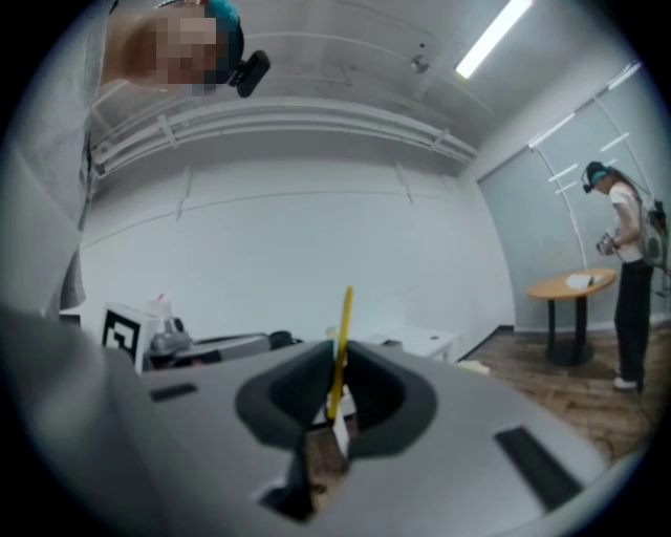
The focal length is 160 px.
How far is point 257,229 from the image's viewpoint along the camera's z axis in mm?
1268

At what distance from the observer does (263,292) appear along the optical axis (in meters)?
1.18

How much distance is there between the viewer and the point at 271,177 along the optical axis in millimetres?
1436

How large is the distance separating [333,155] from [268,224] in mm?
1183

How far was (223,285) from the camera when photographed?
1.11 m

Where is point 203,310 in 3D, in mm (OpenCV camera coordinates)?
(-1085, 384, 1023)

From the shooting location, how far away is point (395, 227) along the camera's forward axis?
1.60 meters

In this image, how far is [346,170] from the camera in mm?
1671

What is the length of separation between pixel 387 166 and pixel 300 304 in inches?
78.52

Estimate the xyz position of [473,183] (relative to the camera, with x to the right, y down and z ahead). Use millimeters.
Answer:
(2198, -1309, 1900)

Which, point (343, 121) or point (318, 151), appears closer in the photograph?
point (343, 121)

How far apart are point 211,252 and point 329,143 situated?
1.84 meters

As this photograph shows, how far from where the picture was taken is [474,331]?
1593mm

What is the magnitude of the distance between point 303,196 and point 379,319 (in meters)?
1.35

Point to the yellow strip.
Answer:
(341, 352)

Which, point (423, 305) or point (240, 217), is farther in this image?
point (423, 305)

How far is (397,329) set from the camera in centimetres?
127.5
